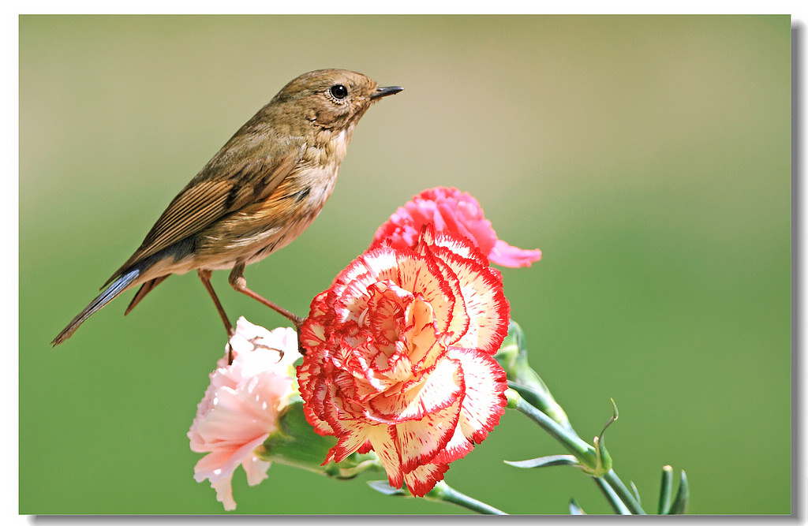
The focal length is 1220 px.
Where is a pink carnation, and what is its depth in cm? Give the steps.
Location: (242, 406)
Edges: (216, 498), (276, 329)
Size in pixels = sqrt((276 - 216)^2 + (498 - 329)^2) = 179 px
True size: about 4.8 cm
Distance from the camera = focal length * true size / size in pixels = 1220 * 4.8 / 179 = 32.7 cm
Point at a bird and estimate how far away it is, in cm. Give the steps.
Location: (252, 192)
Edges: (54, 345), (368, 78)
Size in pixels = sqrt((368 - 54)^2 + (345 - 78)^2) = 412 px
True size: about 13.7 cm
Distance from the camera = focal length * true size / size in pixels = 1220 * 13.7 / 412 = 40.6 cm
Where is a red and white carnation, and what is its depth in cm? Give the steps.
Location: (409, 356)
Edges: (390, 482), (438, 232)
Size in pixels = sqrt((438 - 390)^2 + (482 - 232)^2) = 255 px
True size: about 6.2 cm
Distance from the camera = focal length * true size / size in pixels = 1220 * 6.2 / 255 = 29.7 cm
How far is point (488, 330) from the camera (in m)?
0.304
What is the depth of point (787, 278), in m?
0.455
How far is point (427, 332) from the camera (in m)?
0.294
